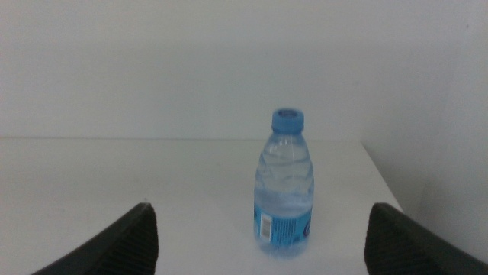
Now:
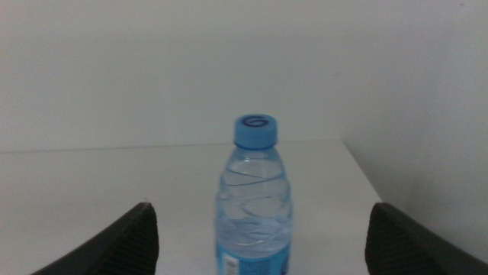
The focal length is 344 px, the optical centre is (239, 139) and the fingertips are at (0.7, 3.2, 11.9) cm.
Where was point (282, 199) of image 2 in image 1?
[306, 176]
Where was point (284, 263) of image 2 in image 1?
[306, 225]
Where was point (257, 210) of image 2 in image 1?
[287, 184]
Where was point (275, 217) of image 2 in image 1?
[301, 190]
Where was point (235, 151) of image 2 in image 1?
[272, 136]
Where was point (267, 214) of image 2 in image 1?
[294, 187]
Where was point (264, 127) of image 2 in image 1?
[295, 118]
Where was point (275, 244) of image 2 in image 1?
[300, 208]
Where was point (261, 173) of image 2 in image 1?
[291, 155]
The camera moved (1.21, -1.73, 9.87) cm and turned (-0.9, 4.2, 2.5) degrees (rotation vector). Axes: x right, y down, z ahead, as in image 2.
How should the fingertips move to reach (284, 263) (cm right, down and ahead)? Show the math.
Match in image 1: (306, 225)
Lens distortion: small
Without the rotation = (306, 225) rotated by (0.9, -4.2, -2.5) degrees = (283, 216)
Parallax in y = 216 - 263 = -47 px
Pixels from centre = 216 - 139 = 77 px
Depth = (focal length * move down - pixels from centre * move ahead) / parallax = (344 * (-1.73) - 77 * 9.87) / (-47) = (-595.12 - 759.99) / (-47) = -1355.11 / (-47) = 28.8 cm
Right of the camera = (x - centre x) * depth / focal length = (284 - 239) * 28.8 / 344 = 3.8 cm
Down from the camera = (y - centre y) * depth / focal length = (263 - 139) * 28.8 / 344 = 10.4 cm
Offset = (right, down, depth) - fingertips = (3.8, 10.4, 28.8) - (0.7, 3.2, 11.9) = (3.1, 7.2, 16.9) cm
Between the fingers? no
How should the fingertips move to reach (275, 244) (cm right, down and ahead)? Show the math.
Match in image 1: (300, 208)
Lens distortion: small
Without the rotation = (300, 208) rotated by (0.9, -4.2, -2.5) degrees = (277, 200)
Parallax in y = 200 - 244 = -44 px
Pixels from centre = 200 - 139 = 61 px
Depth = (focal length * move down - pixels from centre * move ahead) / parallax = (344 * (-1.73) - 61 * 9.87) / (-44) = (-595.12 - 602.07) / (-44) = -1197.19 / (-44) = 27.2 cm
Right of the camera = (x - centre x) * depth / focal length = (275 - 239) * 27.2 / 344 = 2.8 cm
Down from the camera = (y - centre y) * depth / focal length = (244 - 139) * 27.2 / 344 = 8.3 cm
Offset = (right, down, depth) - fingertips = (2.8, 8.3, 27.2) - (0.7, 3.2, 11.9) = (2.1, 5.1, 15.3) cm
Between the fingers? no
